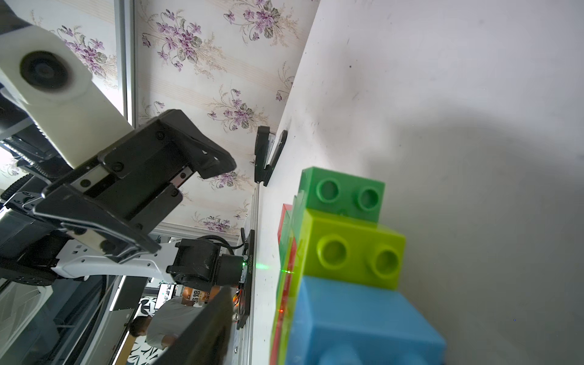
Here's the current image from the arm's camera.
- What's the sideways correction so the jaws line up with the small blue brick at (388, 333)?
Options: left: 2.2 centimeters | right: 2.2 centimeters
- right: 2.2 centimeters
